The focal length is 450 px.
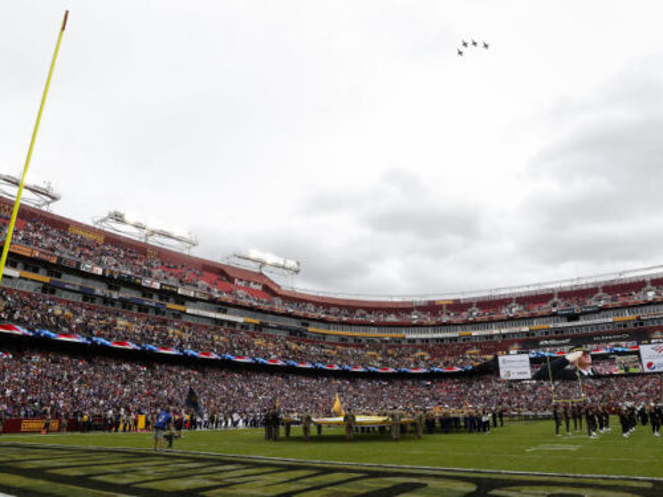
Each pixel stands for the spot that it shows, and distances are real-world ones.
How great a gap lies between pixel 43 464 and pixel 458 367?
62504 mm

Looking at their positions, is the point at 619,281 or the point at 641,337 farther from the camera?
the point at 619,281

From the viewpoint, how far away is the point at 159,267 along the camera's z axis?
64.7 meters

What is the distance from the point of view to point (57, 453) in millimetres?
16808

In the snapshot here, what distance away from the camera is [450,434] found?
1073 inches

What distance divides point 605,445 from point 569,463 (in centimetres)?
612

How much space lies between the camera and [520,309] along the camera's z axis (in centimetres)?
7517

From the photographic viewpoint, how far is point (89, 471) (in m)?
12.3

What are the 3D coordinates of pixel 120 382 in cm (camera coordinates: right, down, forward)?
(-1922, 1228, 4271)

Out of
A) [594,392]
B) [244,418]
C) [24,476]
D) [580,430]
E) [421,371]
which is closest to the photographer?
[24,476]

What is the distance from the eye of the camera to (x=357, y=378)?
69120mm

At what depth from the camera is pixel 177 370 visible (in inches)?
2011

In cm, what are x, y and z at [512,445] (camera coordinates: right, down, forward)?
(744, 810, 1812)

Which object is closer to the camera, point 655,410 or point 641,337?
point 655,410

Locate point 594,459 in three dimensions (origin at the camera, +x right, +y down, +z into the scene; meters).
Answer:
(7.82, 6.25, 12.97)

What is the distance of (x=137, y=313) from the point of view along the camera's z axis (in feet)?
184

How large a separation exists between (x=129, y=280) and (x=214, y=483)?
49674 mm

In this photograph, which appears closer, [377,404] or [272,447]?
[272,447]

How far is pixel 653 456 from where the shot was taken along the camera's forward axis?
1324cm

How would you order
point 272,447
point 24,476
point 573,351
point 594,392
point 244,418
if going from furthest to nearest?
1. point 594,392
2. point 244,418
3. point 573,351
4. point 272,447
5. point 24,476

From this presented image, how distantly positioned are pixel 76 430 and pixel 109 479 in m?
26.2

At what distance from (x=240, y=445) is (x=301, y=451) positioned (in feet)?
14.5

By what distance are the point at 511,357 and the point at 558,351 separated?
33.2 ft
